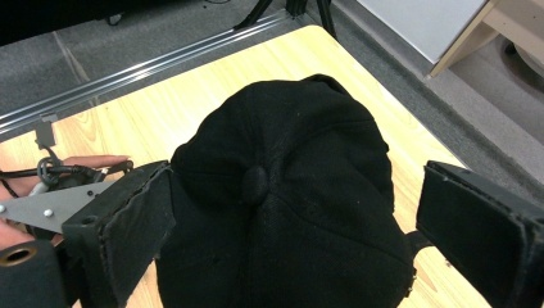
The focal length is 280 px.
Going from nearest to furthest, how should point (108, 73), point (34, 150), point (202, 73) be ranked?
point (34, 150), point (202, 73), point (108, 73)

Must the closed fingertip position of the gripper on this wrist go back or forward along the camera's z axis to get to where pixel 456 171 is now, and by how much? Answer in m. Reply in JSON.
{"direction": "back", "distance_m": 0.030}

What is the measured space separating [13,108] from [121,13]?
63.7 centimetres

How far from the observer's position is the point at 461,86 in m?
1.400

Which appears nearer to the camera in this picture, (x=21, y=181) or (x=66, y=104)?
(x=21, y=181)

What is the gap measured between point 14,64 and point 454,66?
2.104m

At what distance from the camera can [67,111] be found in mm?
1126

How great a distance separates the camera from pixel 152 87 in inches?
18.19

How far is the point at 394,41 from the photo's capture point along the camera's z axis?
1.459 m

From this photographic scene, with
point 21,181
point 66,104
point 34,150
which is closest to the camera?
point 21,181

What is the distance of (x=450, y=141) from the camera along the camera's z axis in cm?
123.6

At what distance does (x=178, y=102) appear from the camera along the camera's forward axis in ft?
1.491

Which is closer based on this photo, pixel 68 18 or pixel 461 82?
pixel 68 18

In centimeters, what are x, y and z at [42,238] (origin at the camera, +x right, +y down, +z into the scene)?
(-21.4, 7.9, 25.9)

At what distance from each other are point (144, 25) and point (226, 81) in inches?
47.32

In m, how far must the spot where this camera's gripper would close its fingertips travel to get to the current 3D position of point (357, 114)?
0.077

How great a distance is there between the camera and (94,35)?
1.334 m

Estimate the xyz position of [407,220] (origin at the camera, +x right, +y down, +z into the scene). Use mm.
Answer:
(192, 94, 393)

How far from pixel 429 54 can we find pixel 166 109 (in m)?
1.369

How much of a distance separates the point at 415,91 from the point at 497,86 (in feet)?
1.540

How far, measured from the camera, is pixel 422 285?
0.353m

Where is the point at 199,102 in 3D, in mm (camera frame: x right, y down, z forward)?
(-118, -85, 458)

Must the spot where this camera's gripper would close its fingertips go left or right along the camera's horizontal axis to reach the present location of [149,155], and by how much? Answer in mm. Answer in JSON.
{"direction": "left", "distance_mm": 186}

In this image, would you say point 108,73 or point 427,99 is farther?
point 427,99

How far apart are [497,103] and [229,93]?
1.497m

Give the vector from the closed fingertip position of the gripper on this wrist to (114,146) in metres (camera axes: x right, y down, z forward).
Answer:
(-0.238, -0.017, 0.293)

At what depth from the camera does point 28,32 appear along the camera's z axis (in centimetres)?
117.0
